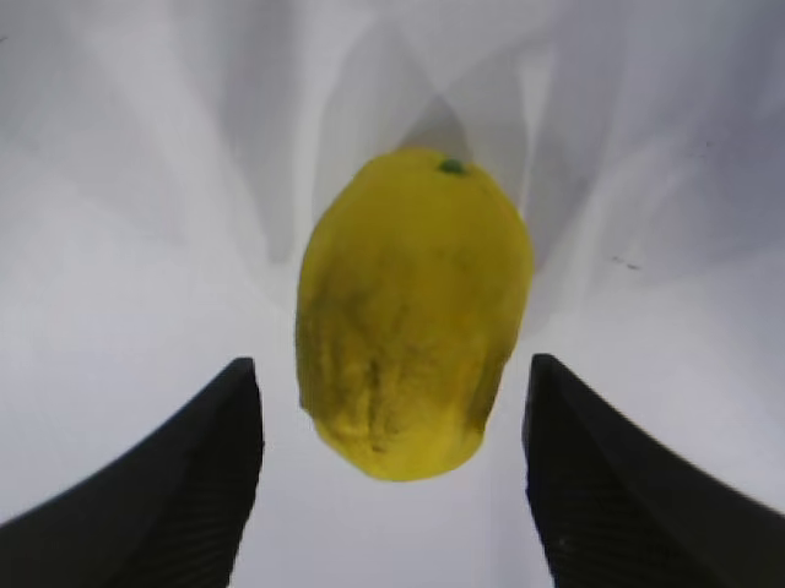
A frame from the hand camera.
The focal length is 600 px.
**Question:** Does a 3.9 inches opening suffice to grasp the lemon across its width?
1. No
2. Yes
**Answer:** 2

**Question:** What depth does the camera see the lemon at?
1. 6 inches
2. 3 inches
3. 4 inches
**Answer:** 3

